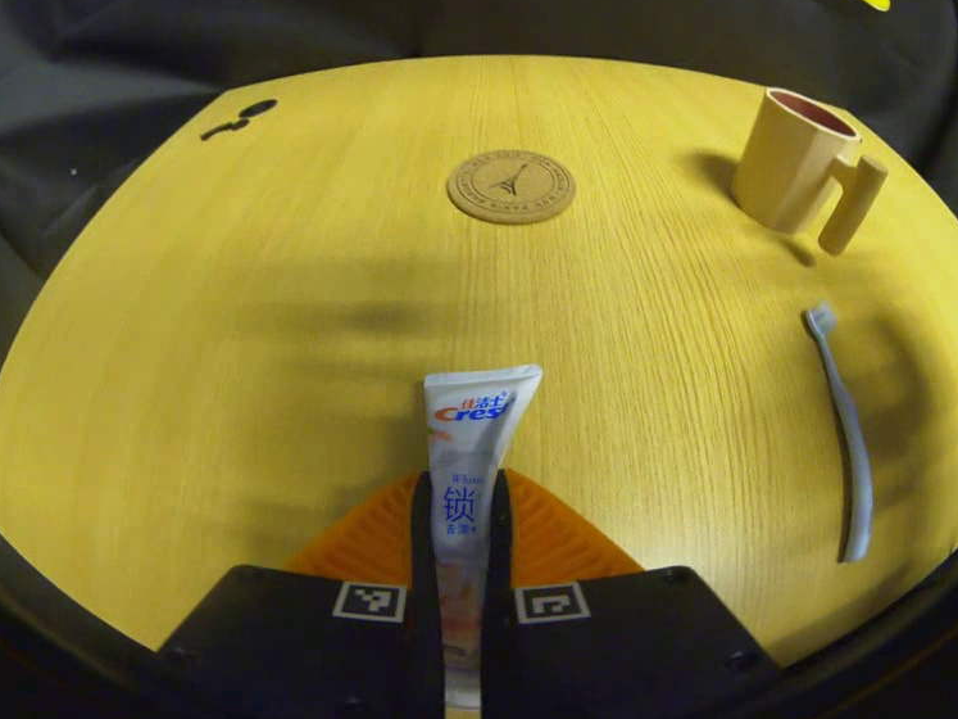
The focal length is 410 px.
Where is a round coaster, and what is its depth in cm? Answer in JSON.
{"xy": [511, 185], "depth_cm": 28.3}
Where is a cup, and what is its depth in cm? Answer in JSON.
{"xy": [802, 150], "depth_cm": 18.3}
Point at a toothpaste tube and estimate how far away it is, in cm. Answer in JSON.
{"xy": [476, 401], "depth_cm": 15.0}
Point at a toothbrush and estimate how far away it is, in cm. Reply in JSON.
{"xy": [818, 317], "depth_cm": 19.4}
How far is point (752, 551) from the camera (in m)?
0.122
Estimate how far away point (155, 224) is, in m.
0.284
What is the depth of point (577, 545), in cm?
9.0
